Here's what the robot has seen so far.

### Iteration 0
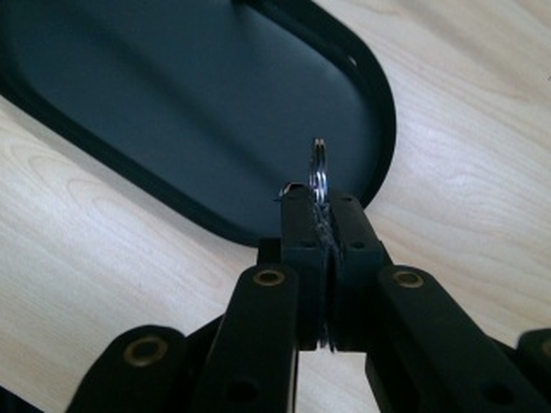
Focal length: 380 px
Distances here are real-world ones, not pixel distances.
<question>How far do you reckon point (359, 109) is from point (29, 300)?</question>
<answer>259 millimetres</answer>

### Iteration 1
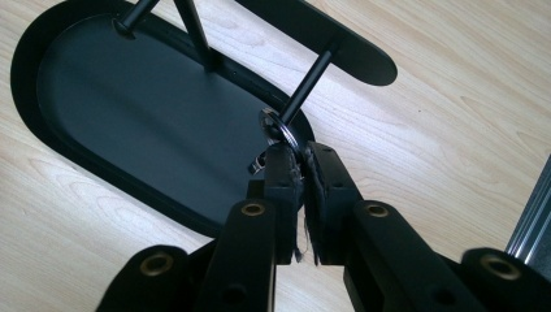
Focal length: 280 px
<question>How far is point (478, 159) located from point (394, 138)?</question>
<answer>That's roughly 100 millimetres.</answer>
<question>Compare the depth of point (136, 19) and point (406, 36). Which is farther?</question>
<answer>That's point (406, 36).</answer>
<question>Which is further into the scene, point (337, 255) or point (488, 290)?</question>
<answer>It's point (337, 255).</answer>
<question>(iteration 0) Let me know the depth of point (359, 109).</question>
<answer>It's roughly 260 millimetres from the lens.</answer>
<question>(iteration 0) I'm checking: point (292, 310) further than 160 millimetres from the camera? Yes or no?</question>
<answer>No.</answer>
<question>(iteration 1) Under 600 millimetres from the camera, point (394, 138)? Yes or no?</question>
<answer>Yes.</answer>
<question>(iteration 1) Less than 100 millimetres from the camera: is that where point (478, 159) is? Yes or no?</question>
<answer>No.</answer>
